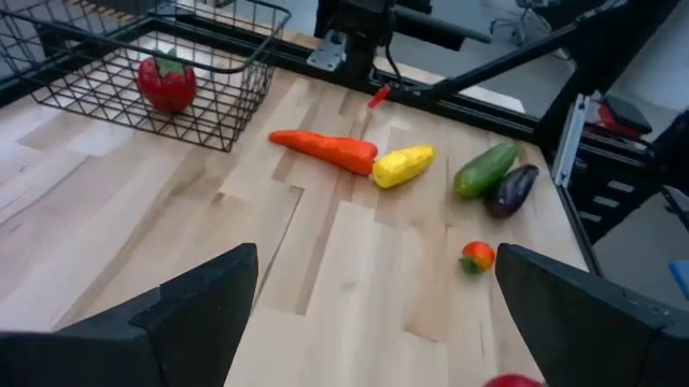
**If something struck the green cucumber on its right as seen in the photo, would the green cucumber move toward the middle or the edge of the frame?**
the middle

**If you walked around to the far side and faced the camera, would the small tomato seen at (476,256) be on your right or left relative to the orange carrot?**
left

**If the picture were mirrored vertically, on which side of the purple eggplant would the yellow corn cob show up, right or left?**
left

**To slide the purple eggplant until it touches the yellow corn cob, which way, right or left, must the purple eggplant be pushed as seen in the image?**
left

**Which way should I push the orange carrot to get it closer to the small tomato seen at (476,256): right or left, from the camera's view?**
right

